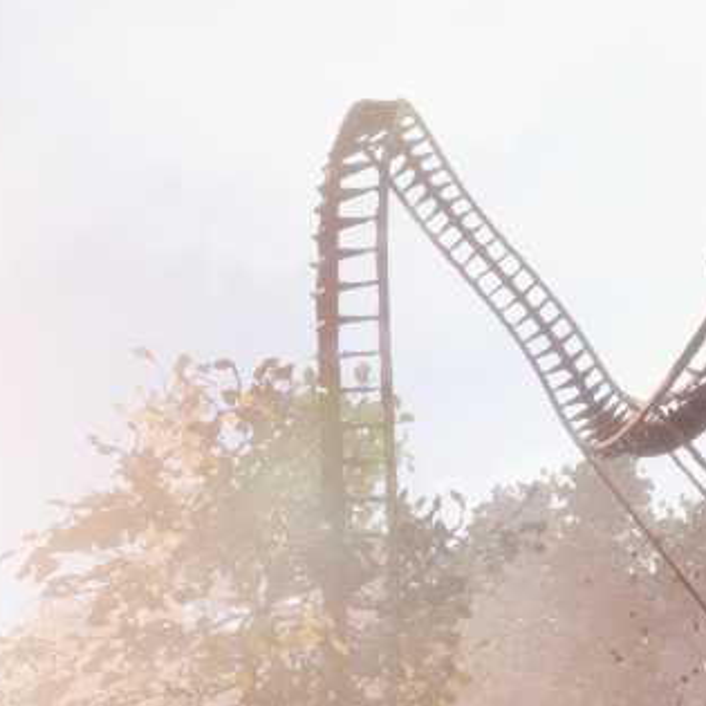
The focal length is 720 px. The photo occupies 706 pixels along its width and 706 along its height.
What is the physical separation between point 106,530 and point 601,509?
58.3m

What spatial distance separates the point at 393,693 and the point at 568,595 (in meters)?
59.7

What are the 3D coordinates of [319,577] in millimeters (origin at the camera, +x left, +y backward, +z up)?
(775, -19634, -5730)

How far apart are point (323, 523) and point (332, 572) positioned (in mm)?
1222

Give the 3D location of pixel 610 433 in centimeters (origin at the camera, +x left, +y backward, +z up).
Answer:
(-845, -2316, -250)

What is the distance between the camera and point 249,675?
18619 mm

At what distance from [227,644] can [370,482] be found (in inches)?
368

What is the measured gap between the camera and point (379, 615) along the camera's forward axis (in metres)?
19.7

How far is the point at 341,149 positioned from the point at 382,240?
10.0 ft

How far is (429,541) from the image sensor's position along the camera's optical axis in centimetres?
2005

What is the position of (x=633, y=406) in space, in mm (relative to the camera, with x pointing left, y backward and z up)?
(-8969, -22511, -1599)

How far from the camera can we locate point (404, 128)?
24.8 m

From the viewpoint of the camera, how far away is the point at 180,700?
18778mm

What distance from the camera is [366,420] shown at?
80.9 ft

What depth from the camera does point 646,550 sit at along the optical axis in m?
77.0

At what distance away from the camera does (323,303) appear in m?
19.8

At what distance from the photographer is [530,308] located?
2901cm
